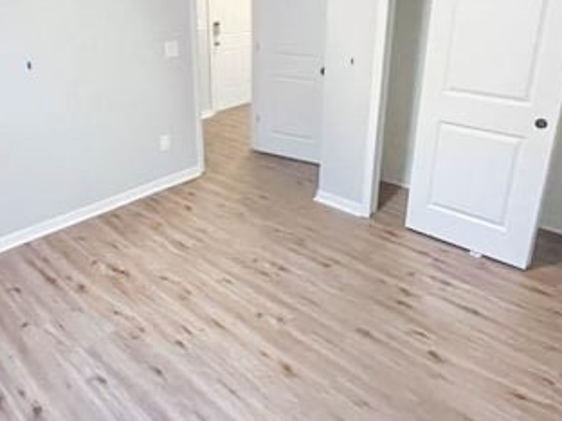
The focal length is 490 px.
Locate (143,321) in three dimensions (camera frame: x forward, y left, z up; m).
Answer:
(2.46, 0.69, -0.53)

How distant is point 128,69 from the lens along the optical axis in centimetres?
325

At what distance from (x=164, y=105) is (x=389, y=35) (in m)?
1.71

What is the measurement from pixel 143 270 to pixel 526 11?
2.47 meters

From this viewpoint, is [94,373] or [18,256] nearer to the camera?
[94,373]

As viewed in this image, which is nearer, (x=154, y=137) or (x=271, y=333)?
(x=271, y=333)

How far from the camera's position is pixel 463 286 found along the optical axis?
2.83 metres

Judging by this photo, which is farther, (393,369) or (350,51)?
(350,51)

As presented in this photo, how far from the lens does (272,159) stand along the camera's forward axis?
4528 millimetres

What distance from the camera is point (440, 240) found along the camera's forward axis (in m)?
3.25

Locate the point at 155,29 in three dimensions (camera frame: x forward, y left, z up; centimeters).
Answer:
(331, 91, 132)

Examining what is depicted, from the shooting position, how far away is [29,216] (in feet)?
10.1

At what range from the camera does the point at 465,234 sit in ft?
10.2

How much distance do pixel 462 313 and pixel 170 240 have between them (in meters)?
1.73

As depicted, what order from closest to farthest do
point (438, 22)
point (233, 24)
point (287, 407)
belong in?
point (287, 407)
point (438, 22)
point (233, 24)

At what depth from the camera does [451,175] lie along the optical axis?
10.0ft

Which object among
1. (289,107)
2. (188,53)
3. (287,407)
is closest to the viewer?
(287,407)

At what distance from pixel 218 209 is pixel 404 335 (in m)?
1.61

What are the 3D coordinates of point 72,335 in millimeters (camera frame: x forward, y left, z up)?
(2345, 997, -576)

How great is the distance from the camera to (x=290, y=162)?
4450mm

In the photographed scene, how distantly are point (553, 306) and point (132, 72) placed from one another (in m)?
2.88

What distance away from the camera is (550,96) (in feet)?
8.30

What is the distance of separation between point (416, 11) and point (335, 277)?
2015 mm
